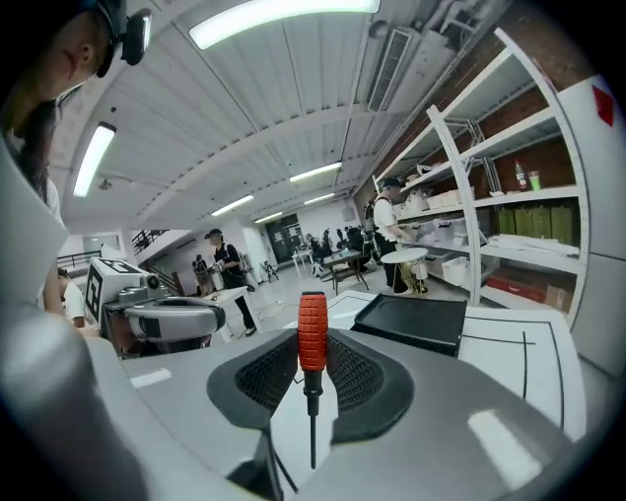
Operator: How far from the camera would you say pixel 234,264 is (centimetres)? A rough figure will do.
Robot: Depth: 194 centimeters.
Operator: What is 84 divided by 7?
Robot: 84 divided by 7 is 12.
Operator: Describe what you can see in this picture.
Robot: A gripper holds a tool with a red-orange handle above a white table in a busy workshop, with people working in the background and white storage shelves on the right.
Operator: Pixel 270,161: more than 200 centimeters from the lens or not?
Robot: yep
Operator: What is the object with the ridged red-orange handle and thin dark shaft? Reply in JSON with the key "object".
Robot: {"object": "screwdriver"}
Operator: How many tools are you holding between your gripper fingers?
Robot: You are holding one tool.
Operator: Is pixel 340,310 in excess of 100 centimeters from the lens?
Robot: nope
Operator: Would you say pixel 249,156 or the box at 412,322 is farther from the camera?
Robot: Pixel 249,156.
